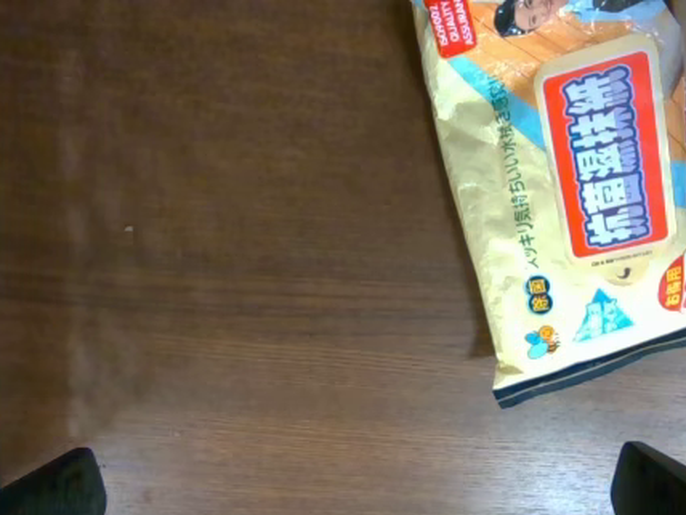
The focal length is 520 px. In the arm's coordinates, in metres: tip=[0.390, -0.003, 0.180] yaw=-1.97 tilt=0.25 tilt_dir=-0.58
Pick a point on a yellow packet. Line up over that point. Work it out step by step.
Yellow packet: at (555, 74)
Where the gripper would land: (342, 278)
Gap right in the picture ~ 0.095 m
Gap up in the picture ~ 0.100 m
Picture right, in the arm's axes = (cos(yaw), sin(yaw)) = (cos(-1.97), sin(-1.97)) = (-0.389, -0.921)
Picture up, in the arm's axes = (-sin(yaw), cos(yaw)) = (0.921, -0.389)
Move = gap right * picture right + gap up * picture up = 0.095 * (-0.389, -0.921) + 0.100 * (0.921, -0.389) = (0.055, -0.126) m
New position = tip + move = (0.390, -0.003) + (0.055, -0.126) = (0.445, -0.129) m
Distance to move = sqrt(0.055**2 + (-0.126)**2) = 0.137 m
Lined up before the move (within 0.02 m)? 0.137 >= 0.02, so no
